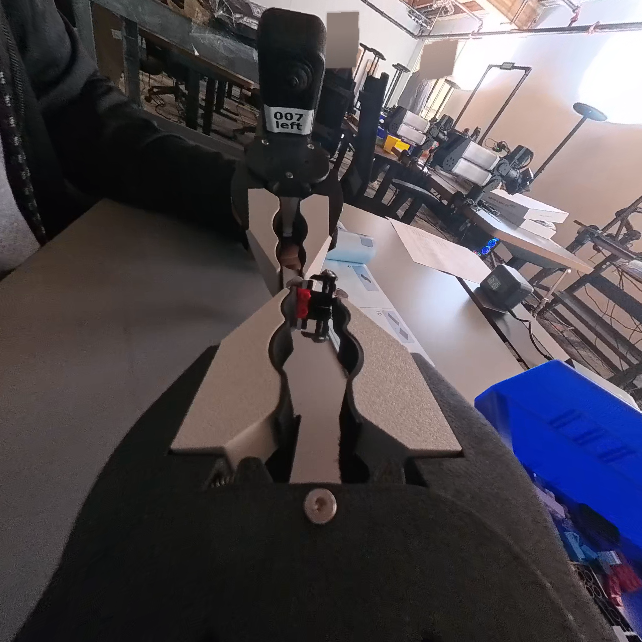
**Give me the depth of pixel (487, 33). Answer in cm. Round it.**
461 centimeters

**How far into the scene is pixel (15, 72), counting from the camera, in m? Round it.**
0.19 meters

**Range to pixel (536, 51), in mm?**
3926 millimeters

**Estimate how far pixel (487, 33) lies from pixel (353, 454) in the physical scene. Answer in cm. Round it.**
725 centimeters

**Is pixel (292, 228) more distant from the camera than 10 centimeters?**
yes

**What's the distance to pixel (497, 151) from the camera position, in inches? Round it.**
131 inches

